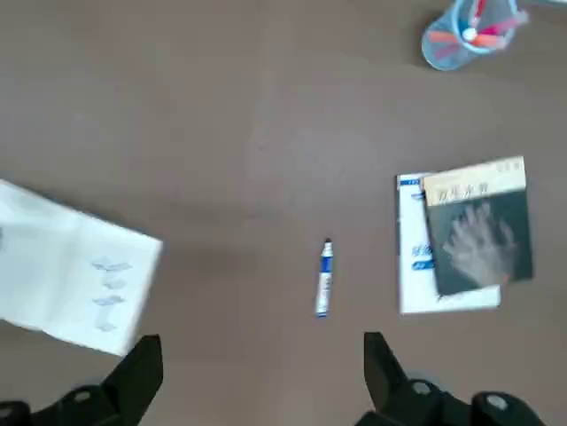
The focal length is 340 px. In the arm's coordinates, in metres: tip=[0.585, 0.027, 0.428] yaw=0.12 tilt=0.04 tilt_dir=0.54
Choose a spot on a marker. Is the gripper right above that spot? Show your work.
Marker: at (325, 270)
Going straight down, the gripper lands at: (270, 222)
Gap right in the image ≈ 0.092 m
Gap up in the image ≈ -0.084 m
Image right, in the arm's axes = (cos(yaw), sin(yaw)) = (cos(0.12), sin(0.12)) = (0.993, 0.120)
Image up, in the arm's axes = (-sin(yaw), cos(yaw)) = (-0.120, 0.993)
Move = gap right × image right + gap up × image up = 0.092 × (0.993, 0.120) + (-0.084) × (-0.120, 0.993) = (0.101, -0.072) m
Target = tip + move = (0.585, 0.027) + (0.101, -0.072) = (0.686, -0.045) m
Length of the move = √(0.101² + (-0.072)²) = 0.124 m
Lined up (within 0.02 m)? 0.124 ≥ 0.02, so no
